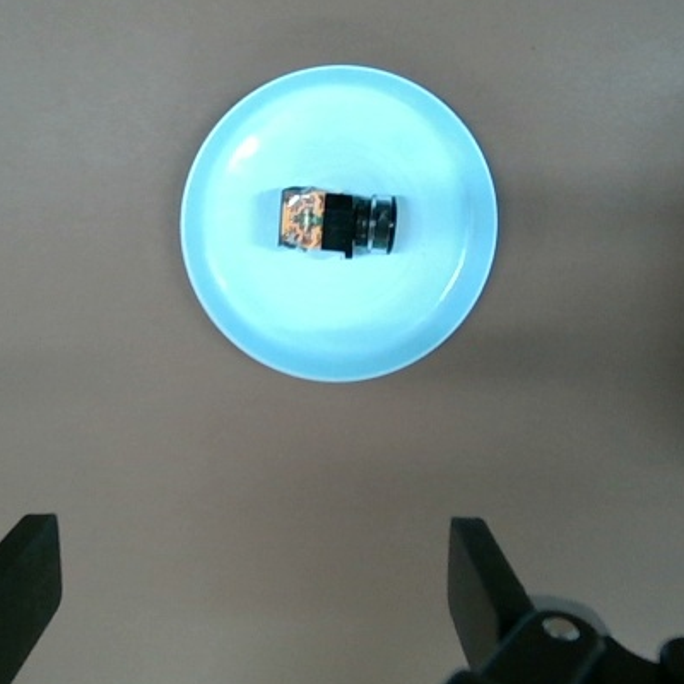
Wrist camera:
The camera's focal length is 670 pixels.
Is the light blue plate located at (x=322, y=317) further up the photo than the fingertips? Yes
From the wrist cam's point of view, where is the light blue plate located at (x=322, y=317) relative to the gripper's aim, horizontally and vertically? Right: 26 millimeters and up: 31 millimeters
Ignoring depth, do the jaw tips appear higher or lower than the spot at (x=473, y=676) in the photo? Higher
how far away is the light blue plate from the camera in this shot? 416 millimeters
